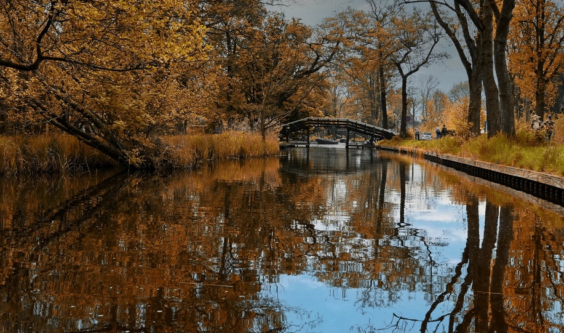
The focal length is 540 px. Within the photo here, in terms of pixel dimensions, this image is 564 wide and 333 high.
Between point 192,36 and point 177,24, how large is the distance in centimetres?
43

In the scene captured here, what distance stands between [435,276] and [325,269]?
0.99 meters

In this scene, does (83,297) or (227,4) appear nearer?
(83,297)

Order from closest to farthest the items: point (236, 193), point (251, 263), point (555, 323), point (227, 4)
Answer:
point (555, 323) < point (251, 263) < point (236, 193) < point (227, 4)

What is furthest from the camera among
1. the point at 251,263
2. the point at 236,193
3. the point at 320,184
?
the point at 320,184

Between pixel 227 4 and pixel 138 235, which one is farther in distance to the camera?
pixel 227 4

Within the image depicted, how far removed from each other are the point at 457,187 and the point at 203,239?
812 centimetres

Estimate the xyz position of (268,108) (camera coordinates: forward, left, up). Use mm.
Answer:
(29866, 725, 3226)

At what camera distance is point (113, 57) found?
1227 centimetres

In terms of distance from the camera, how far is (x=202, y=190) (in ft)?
36.4

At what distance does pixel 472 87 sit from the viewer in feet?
74.0

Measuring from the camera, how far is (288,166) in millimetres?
20263

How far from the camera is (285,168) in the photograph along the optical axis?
61.3 ft

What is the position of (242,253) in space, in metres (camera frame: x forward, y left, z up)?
(5.56, 0.39, -0.86)

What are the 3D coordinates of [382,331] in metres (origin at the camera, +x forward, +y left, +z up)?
(3.58, -0.66, -1.07)

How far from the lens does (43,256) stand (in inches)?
210

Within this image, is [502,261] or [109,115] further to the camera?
[109,115]

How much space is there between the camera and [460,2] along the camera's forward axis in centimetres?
1588

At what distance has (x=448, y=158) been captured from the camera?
69.0 feet

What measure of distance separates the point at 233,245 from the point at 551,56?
2328 cm

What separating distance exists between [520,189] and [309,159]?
52.1ft

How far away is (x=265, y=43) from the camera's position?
27950mm

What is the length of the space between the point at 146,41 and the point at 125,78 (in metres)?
4.08
